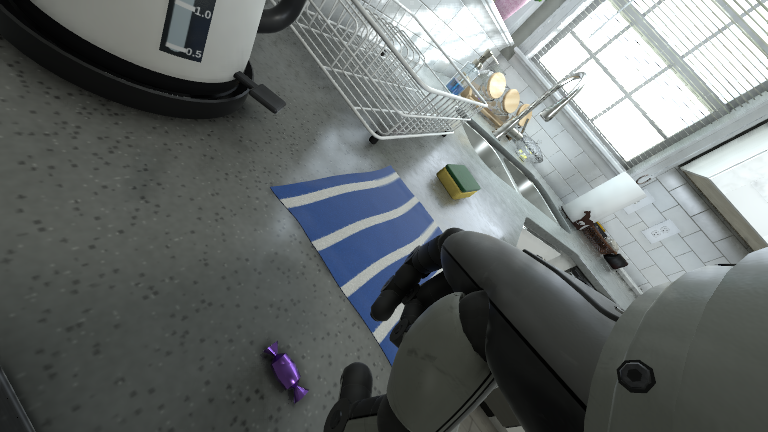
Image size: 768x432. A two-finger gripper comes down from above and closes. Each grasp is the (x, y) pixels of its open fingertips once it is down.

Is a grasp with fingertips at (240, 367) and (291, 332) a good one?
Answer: Yes

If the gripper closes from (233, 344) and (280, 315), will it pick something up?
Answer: No

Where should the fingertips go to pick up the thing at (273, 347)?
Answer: [[258, 392], [304, 356]]

